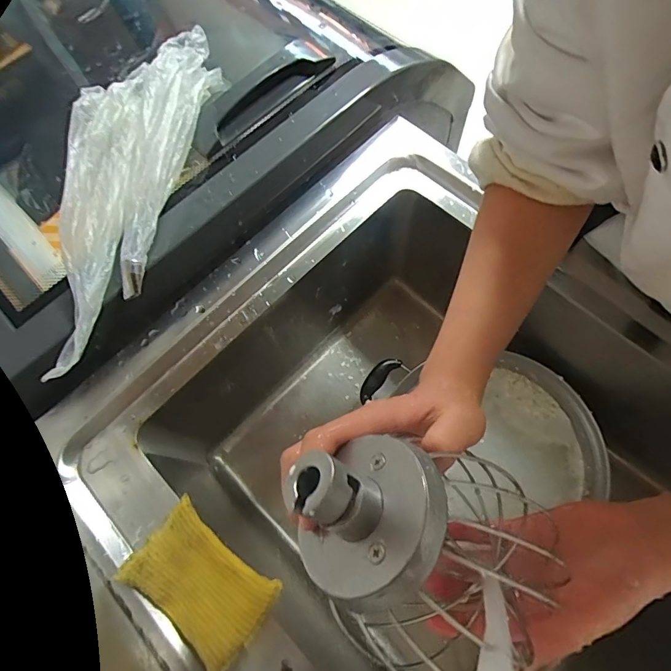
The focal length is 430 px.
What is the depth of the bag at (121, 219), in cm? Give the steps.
Endpoints: (194, 27), (45, 381)
Real span ≈ 37.9 cm
Span in the image = √((194 - 45)² + (381 - 27)²) = 384 px
Depth = focal length × real span / span in the image = 430 × 37.9 / 384 = 42.4 cm
